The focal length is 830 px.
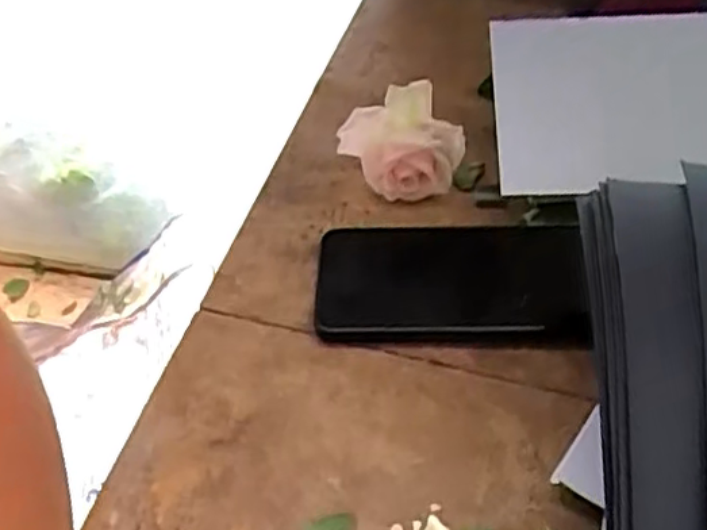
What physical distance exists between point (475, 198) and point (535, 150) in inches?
4.33

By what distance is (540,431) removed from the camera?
1.294 ft

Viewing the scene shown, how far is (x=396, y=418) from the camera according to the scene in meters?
0.408

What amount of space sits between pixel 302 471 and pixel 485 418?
0.302ft

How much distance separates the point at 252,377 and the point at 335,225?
0.362ft

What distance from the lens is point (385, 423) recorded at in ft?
1.331

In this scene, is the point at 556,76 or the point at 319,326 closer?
the point at 319,326

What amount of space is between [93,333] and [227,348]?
1066mm

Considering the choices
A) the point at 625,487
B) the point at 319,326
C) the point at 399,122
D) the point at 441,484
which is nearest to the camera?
the point at 625,487

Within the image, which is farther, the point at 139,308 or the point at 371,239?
the point at 139,308

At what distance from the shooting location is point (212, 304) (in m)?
0.461

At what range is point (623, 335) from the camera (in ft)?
1.059

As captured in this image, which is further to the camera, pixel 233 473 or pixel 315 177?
pixel 315 177

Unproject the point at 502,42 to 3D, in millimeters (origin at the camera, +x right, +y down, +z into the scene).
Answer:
(87, -129, 479)

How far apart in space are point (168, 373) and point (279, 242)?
0.333 feet

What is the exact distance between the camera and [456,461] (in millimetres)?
388

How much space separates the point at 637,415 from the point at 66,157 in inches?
51.82

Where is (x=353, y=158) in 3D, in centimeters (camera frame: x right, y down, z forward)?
(0.0, -6.6, 51.6)

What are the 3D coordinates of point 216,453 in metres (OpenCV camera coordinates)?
(-0.066, 0.091, 0.401)

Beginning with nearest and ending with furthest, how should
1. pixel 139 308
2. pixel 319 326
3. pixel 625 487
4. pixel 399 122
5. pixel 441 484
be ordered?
1. pixel 625 487
2. pixel 441 484
3. pixel 319 326
4. pixel 399 122
5. pixel 139 308

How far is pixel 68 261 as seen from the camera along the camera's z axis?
163.9 cm

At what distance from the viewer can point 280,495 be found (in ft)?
1.267

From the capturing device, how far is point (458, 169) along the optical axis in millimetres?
496
